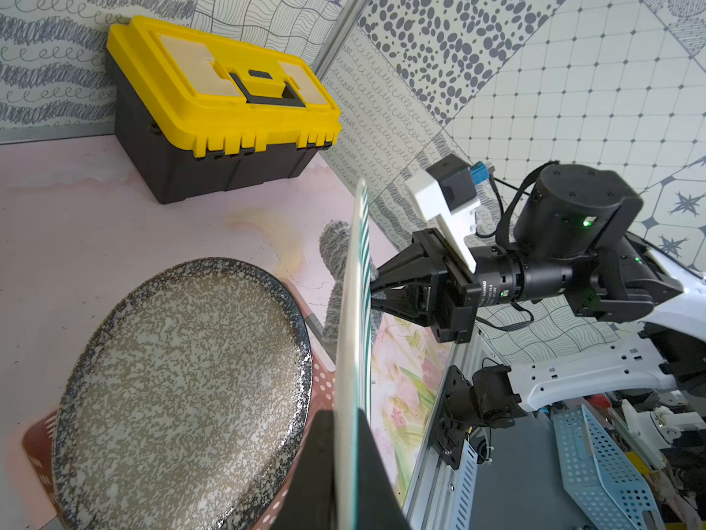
estimated 3D distance, the spot at (x=484, y=122) to the spot at (x=256, y=247)	56 centimetres
estimated 3D distance, the spot at (x=586, y=426) to the yellow toolbox at (x=218, y=92)	101 centimetres
estimated 3D distance, the speckled plate at (x=185, y=386) to the spot at (x=580, y=512)	89 centimetres
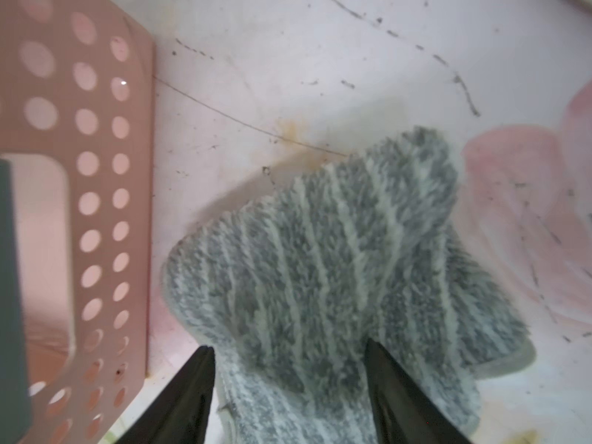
estimated 3D distance, the spot at (x=178, y=365) to the spot at (x=301, y=44)	18 centimetres
estimated 3D distance, the spot at (x=253, y=175) to the spot at (x=142, y=115)	6 centimetres
estimated 3D distance, the spot at (x=426, y=310) to the spot at (x=525, y=261)	6 centimetres
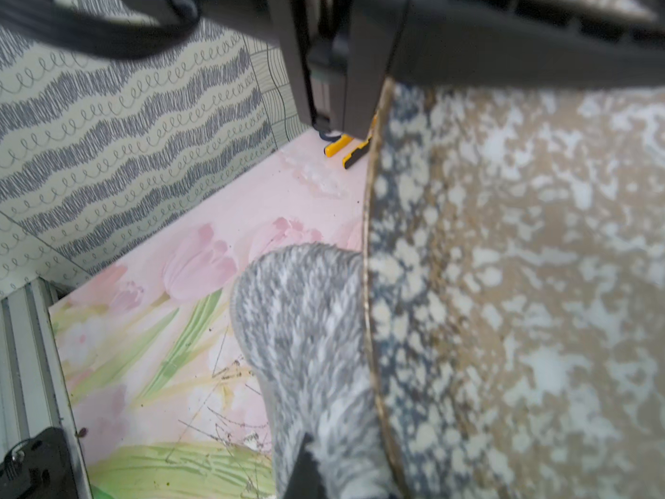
estimated 3D distance, the spot at (x=59, y=439) to the spot at (x=99, y=171)	28 centimetres
estimated 3D distance, the spot at (x=578, y=141) to the spot at (x=649, y=389)	6 centimetres
estimated 3D distance, the spot at (x=634, y=107) to the spot at (x=508, y=384)	7 centimetres
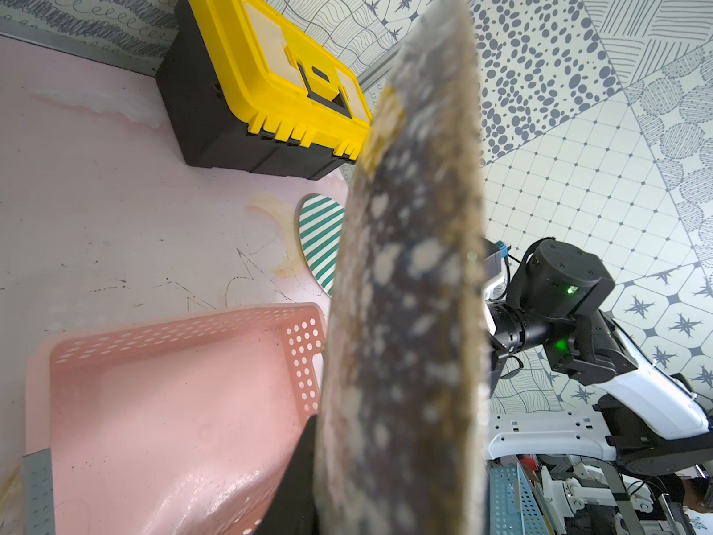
estimated 3D distance, the spot at (x=20, y=73) to the pink perforated basket at (x=157, y=393)	34 centimetres
estimated 3D distance, the spot at (x=146, y=479) to the spot at (x=267, y=158)	42 centimetres
estimated 3D distance, the spot at (x=314, y=351) to the spot at (x=233, y=432)	13 centimetres
